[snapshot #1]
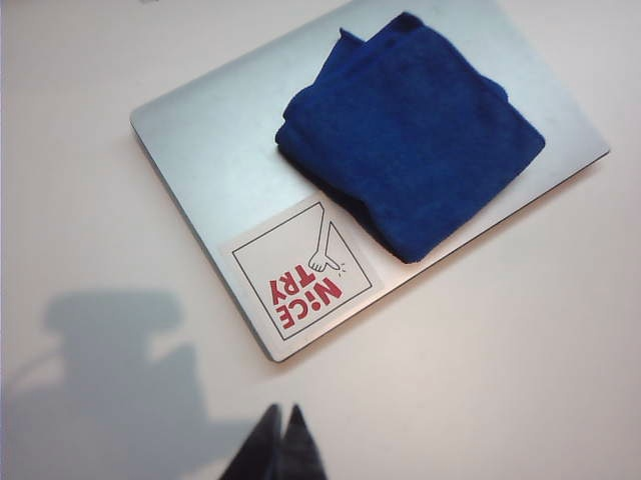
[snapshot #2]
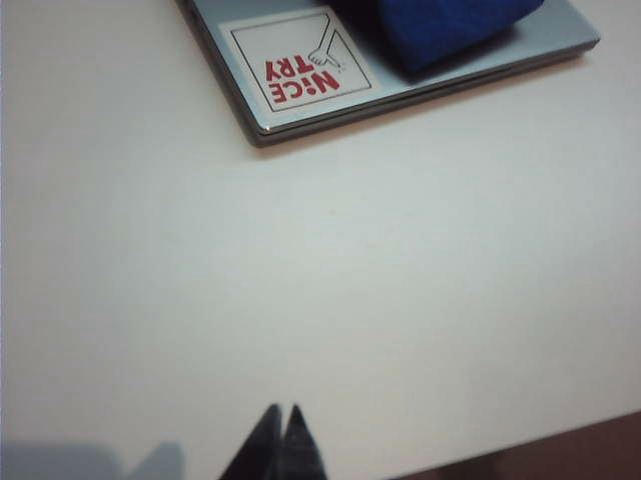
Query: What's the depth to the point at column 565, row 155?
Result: Somewhere near 14.1 in.
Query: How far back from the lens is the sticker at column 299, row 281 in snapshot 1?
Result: Roughly 13.4 in from the viewpoint.
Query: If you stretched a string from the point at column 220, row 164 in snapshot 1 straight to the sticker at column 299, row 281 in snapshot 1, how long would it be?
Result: Approximately 4.4 in.
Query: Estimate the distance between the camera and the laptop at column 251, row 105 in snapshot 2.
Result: Maybe 11.9 in.
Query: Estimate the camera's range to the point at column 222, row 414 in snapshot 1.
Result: It's about 13.0 in away.
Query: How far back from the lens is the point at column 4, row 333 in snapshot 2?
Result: Roughly 9.1 in.
